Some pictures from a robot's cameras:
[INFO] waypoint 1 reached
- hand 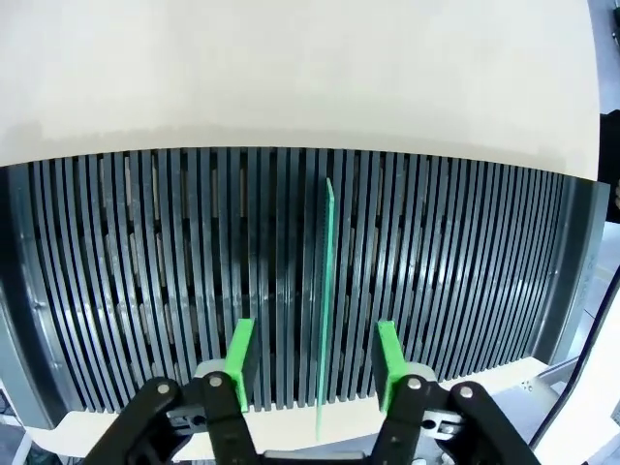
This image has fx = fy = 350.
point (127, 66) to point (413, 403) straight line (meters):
0.22
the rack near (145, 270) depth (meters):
0.18
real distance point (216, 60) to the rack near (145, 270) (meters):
0.13
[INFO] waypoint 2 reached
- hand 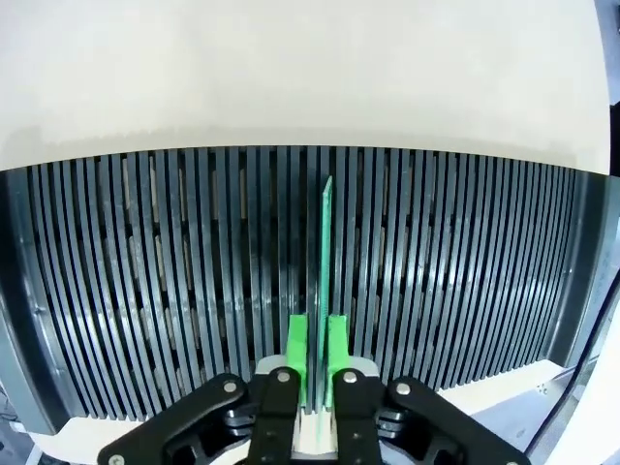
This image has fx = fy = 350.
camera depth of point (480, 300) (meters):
0.23
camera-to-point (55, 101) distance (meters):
0.16
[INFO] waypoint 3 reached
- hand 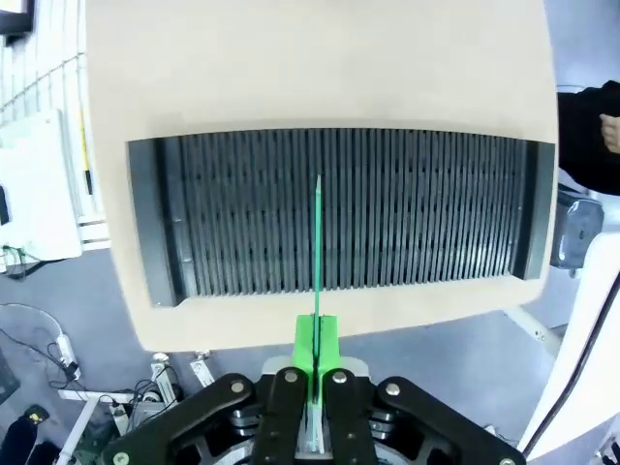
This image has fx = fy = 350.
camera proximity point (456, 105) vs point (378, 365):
point (456, 105)
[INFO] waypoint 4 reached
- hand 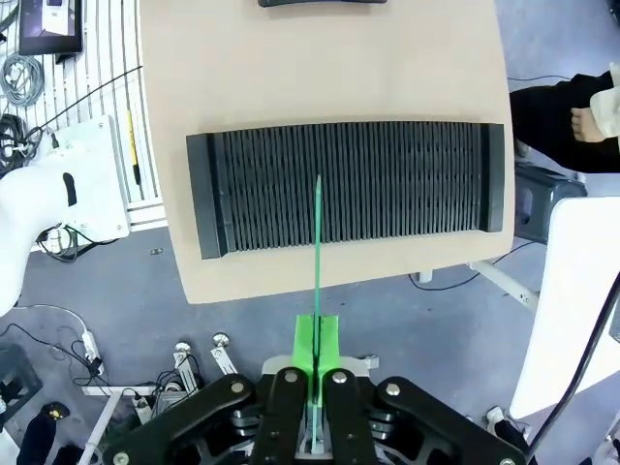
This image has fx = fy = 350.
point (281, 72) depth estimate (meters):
0.47
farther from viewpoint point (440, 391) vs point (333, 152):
point (440, 391)
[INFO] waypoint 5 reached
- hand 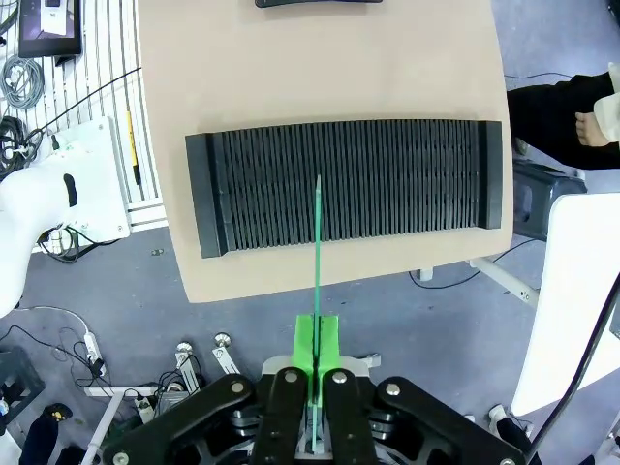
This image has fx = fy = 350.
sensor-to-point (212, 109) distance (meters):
0.48
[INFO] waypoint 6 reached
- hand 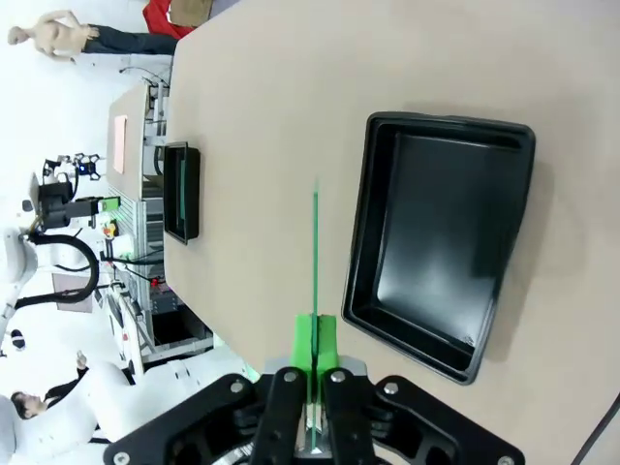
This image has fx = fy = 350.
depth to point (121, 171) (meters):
1.79
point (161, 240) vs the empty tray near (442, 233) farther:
point (161, 240)
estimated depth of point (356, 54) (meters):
0.32
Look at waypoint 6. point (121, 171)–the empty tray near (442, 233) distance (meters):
1.99
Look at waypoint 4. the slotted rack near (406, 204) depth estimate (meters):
0.52
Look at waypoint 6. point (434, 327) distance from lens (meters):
0.28
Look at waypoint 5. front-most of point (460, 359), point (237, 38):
point (237, 38)
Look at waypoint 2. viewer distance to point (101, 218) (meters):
0.17
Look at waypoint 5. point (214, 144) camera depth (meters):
0.47
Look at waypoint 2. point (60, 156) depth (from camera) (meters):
0.17
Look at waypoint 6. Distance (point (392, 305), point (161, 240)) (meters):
1.66
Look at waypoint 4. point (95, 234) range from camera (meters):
0.62
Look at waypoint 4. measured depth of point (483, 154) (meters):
0.50
